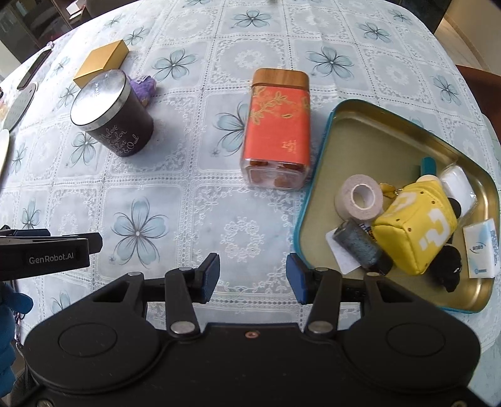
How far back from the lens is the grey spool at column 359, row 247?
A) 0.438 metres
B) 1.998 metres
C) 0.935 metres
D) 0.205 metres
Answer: D)
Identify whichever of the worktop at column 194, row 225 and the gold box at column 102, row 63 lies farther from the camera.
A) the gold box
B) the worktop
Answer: A)
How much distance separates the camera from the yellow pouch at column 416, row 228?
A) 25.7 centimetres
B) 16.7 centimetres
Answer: B)
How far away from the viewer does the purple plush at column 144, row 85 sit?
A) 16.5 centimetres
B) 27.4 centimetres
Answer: B)
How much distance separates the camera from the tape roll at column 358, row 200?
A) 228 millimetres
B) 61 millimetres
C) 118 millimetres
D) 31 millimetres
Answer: A)
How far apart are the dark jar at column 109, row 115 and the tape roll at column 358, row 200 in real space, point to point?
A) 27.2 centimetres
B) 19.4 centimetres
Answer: A)
